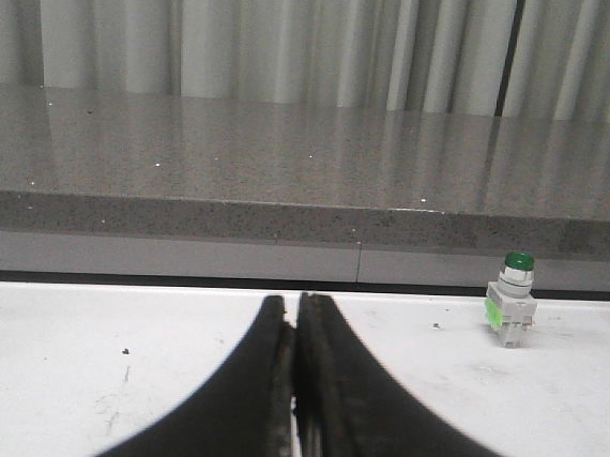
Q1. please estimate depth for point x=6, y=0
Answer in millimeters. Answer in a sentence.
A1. Point x=6, y=0 lies at roughly 1000 mm from the camera.

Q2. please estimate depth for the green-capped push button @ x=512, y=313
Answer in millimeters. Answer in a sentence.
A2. The green-capped push button @ x=512, y=313 lies at roughly 461 mm from the camera.

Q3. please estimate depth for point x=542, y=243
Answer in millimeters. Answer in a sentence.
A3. Point x=542, y=243 lies at roughly 538 mm from the camera.

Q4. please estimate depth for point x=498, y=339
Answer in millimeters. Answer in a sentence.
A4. Point x=498, y=339 lies at roughly 488 mm from the camera.

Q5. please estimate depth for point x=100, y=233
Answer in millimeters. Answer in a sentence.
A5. Point x=100, y=233 lies at roughly 512 mm from the camera.

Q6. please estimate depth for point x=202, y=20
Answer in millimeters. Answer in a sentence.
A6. Point x=202, y=20 lies at roughly 1020 mm from the camera.

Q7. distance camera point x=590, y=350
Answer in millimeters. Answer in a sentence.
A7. In camera coordinates, point x=590, y=350 has a depth of 484 mm.

